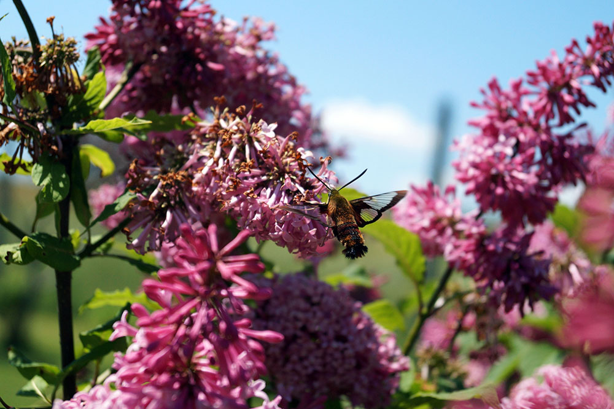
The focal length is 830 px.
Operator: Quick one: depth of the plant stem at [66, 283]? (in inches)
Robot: approx. 13.7 in
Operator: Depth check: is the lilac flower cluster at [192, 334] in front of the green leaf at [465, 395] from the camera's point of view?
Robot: yes
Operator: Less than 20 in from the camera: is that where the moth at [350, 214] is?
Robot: yes
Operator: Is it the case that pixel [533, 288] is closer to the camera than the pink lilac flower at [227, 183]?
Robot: no
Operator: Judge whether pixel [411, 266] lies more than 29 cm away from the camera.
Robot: yes
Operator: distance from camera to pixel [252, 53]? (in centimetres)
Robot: approx. 43.9 cm
